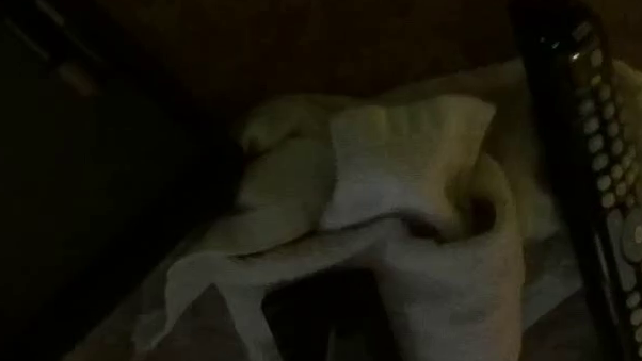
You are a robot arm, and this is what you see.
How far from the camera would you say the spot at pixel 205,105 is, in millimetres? 355 millimeters.
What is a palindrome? A palindrome is a word or phrase that reads the same forwards and backwards, such as "level".
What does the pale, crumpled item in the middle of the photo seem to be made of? It seems to be made of soft knitted or woven fabric.
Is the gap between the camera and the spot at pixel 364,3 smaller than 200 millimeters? No.
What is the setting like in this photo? A dimly lit, dark brownish surface
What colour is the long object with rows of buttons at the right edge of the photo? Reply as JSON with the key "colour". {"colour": "black"}
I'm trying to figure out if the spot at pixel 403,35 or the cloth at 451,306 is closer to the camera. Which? The cloth at 451,306.
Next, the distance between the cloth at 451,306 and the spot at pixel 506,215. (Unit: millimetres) 46 millimeters.
